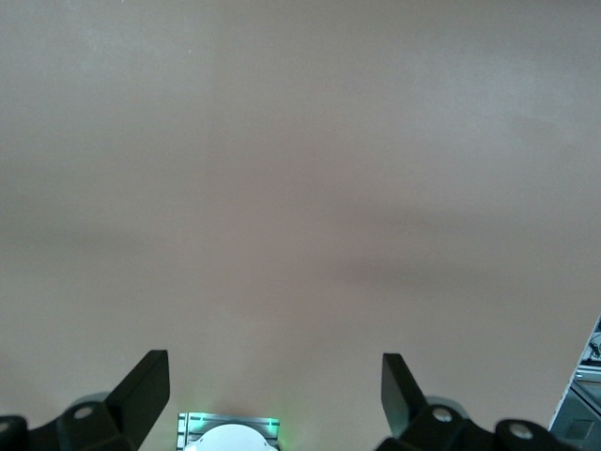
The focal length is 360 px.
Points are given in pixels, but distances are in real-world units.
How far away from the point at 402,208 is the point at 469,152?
136 millimetres

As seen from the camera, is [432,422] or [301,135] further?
[301,135]

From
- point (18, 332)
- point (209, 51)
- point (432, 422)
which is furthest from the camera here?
point (18, 332)

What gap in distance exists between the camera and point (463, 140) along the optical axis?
0.572 m

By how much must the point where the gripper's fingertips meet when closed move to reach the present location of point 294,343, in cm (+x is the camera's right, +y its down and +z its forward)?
(-0.5, 15.3, 49.9)

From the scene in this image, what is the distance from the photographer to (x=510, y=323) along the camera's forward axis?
0.683 meters

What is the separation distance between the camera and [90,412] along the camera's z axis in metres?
0.104

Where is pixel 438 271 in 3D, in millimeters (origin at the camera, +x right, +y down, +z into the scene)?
(238, 78, 638)

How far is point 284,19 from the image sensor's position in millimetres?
503

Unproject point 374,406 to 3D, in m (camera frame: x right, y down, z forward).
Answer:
(0.142, 0.357, 0.720)

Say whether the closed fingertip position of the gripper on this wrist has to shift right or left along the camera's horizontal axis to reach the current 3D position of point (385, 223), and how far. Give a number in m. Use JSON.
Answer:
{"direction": "right", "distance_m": 0.148}

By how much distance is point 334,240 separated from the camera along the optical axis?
0.607 metres

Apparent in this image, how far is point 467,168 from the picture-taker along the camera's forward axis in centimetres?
58.6

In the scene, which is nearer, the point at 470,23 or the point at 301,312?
the point at 470,23

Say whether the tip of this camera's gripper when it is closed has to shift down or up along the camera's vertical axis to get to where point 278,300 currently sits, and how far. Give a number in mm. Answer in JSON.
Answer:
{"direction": "down", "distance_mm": 68}

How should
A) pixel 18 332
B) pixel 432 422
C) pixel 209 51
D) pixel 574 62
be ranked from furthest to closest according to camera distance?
pixel 18 332 > pixel 574 62 > pixel 209 51 > pixel 432 422

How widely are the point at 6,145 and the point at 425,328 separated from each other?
74.6 centimetres

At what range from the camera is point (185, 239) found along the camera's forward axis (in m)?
0.589

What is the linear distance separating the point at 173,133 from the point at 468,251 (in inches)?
20.54

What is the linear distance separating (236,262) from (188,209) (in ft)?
0.384

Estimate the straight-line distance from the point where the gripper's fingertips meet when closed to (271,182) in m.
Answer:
0.428

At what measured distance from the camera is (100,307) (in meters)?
0.616

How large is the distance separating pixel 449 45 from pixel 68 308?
74.0 cm

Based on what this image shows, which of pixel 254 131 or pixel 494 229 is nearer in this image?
pixel 254 131

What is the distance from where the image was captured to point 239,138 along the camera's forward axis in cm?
54.7

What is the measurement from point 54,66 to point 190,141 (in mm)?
205

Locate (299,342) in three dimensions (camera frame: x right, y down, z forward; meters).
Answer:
(-0.007, 0.211, 0.663)
